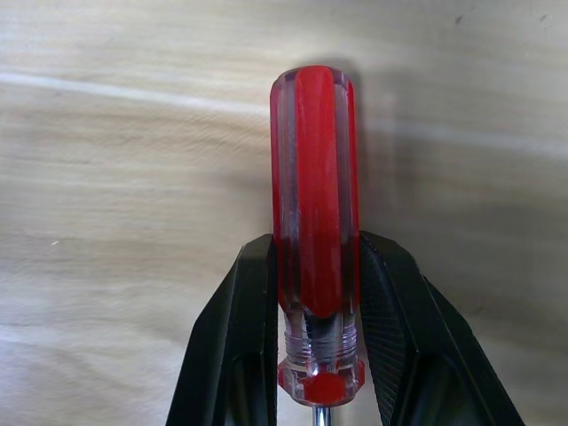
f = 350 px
Prompt: Which sits in front relative to the camera, the spot at pixel (41, 215) or the spot at pixel (319, 138)?
Response: spot at pixel (319, 138)

Prompt: How far is the spot at pixel (469, 37) from where the picture was taken (mm)? Leave out the unit.
Response: 105

Prompt: What depth would a depth sensor at the camera report for the screwdriver (mm)? Leave out the unit. If it isn't there, say "none".
Response: 85

